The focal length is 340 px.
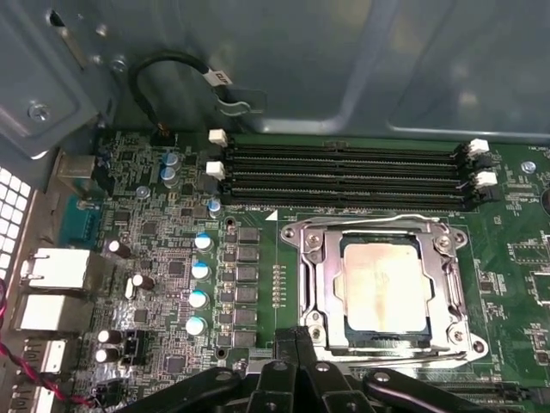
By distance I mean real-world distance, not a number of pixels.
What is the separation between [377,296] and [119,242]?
130 millimetres

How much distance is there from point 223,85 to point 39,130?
8.5 cm

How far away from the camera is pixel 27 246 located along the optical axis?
14.5 cm

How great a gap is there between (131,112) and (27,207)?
0.07 metres

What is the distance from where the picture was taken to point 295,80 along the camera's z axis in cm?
17.1

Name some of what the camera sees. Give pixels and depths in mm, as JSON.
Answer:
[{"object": "cpu cover", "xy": [381, 231], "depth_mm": 181}, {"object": "motherboard", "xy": [173, 259], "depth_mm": 177}]

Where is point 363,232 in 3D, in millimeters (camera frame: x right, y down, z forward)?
(48, 12, 181)

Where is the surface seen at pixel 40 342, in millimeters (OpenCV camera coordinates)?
(-101, 57, 146)

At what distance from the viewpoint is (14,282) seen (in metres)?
0.14

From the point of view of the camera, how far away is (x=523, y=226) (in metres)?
0.19

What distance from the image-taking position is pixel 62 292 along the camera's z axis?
147mm

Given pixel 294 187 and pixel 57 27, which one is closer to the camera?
pixel 57 27

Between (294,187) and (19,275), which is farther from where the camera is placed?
(294,187)

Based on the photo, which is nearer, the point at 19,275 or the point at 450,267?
the point at 19,275

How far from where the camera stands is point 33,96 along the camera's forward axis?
4.83 inches

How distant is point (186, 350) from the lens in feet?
0.53

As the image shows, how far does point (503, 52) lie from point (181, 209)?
171 millimetres

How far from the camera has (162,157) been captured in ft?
0.65
